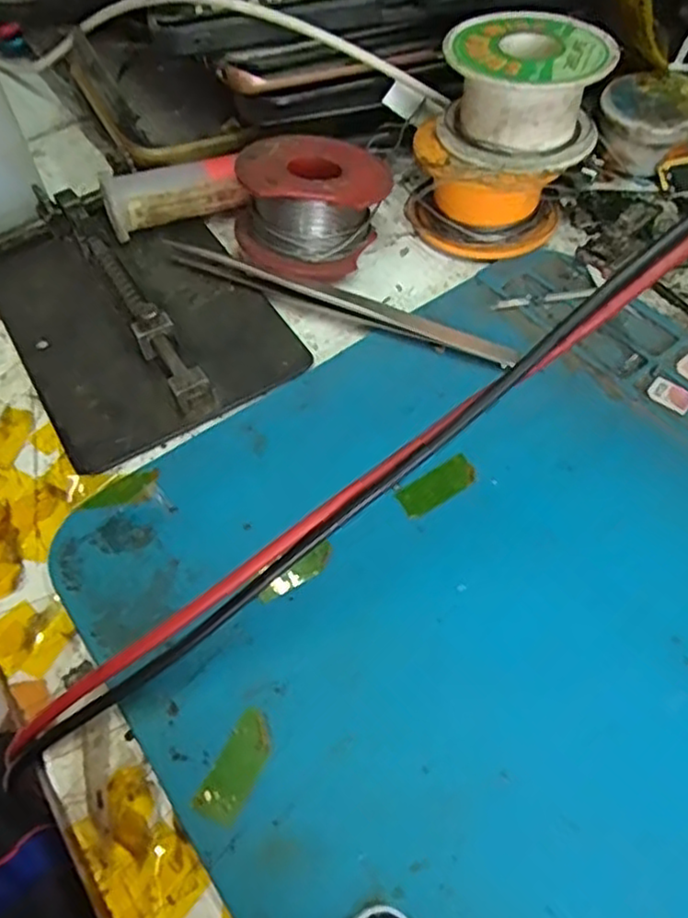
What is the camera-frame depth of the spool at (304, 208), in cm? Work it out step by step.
Edge pixels: (236, 177), (393, 178)
True size across the view ≈ 5.4 cm
Size in pixels = sqrt((393 - 236)^2 + (178 - 177)^2) = 157 px
Focal length ≈ 700 px
Distance = focal length * true size / size in pixels = 700 * 5.4 / 157 = 24.1 cm
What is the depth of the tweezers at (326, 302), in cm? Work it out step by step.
Edge pixels: (166, 246), (515, 360)
True size across the view ≈ 12.2 cm
Size in pixels = sqrt((515 - 166)^2 + (360 - 246)^2) = 367 px
Distance = focal length * true size / size in pixels = 700 * 12.2 / 367 = 23.3 cm
